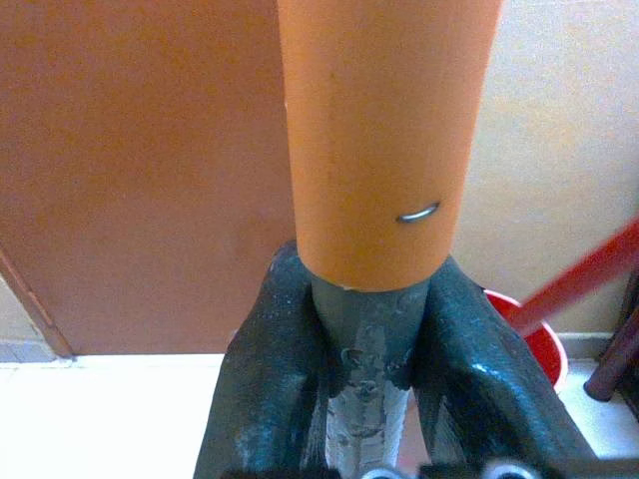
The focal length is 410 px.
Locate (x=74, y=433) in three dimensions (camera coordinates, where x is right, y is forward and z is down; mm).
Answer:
(-542, 881, 420)

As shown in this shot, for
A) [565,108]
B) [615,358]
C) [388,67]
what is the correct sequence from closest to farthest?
1. [388,67]
2. [565,108]
3. [615,358]

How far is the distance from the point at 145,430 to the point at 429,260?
1.00m

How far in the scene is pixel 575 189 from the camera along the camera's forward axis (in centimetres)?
72.2

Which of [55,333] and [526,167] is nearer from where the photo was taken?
[526,167]

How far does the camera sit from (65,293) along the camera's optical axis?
91.1 cm

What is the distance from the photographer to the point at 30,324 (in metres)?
0.97

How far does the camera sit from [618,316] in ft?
2.96

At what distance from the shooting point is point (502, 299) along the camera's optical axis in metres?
0.75

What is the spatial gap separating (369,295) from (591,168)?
31.23 inches

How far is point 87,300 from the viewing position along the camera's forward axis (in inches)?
36.40

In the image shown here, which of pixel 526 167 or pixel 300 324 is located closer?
pixel 300 324

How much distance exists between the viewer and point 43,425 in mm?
899

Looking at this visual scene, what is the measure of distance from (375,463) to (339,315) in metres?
0.05

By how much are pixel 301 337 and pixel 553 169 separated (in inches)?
30.24

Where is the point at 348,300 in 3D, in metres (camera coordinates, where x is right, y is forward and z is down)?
(0.004, 0.063, 0.009)

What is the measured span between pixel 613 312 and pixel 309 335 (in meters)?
1.06

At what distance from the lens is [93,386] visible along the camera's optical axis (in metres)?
0.98

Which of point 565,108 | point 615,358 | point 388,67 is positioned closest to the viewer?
point 388,67

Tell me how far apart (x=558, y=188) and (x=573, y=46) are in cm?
24.2

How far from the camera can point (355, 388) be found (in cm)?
7.7

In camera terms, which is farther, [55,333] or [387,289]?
[55,333]

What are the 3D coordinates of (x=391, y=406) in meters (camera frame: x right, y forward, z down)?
(0.014, 0.083, 0.034)
